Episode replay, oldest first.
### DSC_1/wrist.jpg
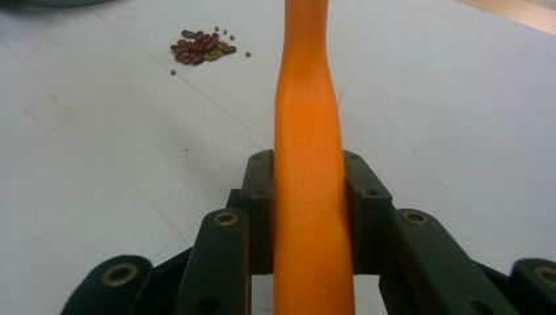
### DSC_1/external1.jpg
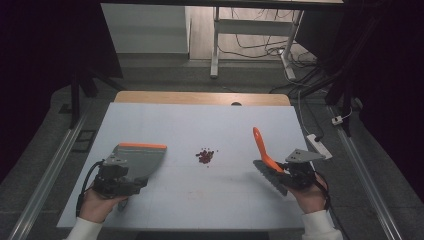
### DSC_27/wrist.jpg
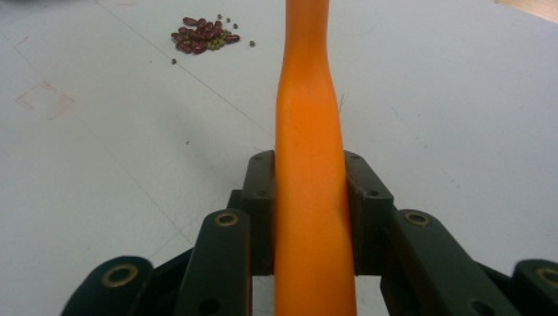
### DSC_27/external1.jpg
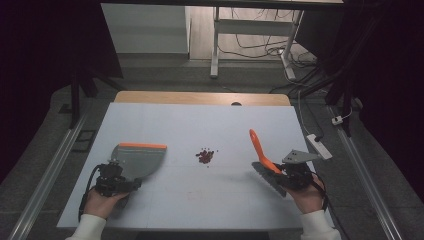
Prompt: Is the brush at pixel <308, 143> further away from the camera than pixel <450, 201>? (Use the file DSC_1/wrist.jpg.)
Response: no

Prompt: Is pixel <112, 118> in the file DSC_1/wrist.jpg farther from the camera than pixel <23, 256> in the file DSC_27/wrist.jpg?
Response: yes

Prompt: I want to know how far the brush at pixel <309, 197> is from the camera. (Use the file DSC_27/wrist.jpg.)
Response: around 0.084 meters

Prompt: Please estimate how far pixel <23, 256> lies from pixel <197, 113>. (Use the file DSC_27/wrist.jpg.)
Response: around 0.141 meters

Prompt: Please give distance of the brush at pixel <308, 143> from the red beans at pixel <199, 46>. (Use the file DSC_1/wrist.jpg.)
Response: around 0.237 meters

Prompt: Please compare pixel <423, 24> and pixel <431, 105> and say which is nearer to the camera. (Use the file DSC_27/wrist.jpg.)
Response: pixel <431, 105>

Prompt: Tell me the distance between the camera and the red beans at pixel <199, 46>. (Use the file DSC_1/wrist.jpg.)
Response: around 0.286 meters

